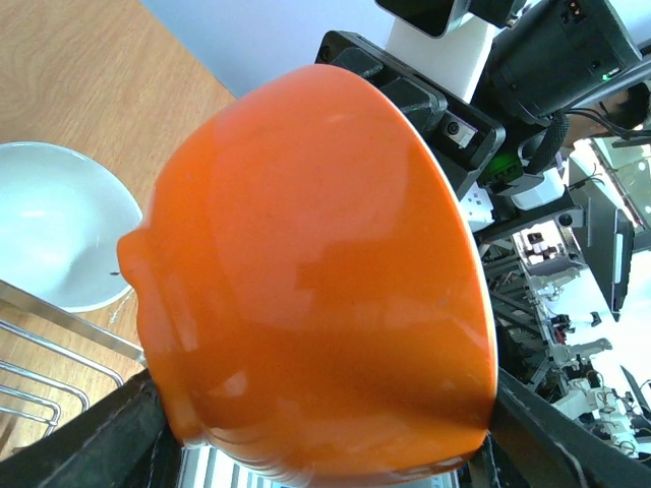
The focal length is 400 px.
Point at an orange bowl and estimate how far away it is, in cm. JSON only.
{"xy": [299, 261], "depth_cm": 7.4}
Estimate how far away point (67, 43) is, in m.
0.38
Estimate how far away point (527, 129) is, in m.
0.26
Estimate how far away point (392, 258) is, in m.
0.07
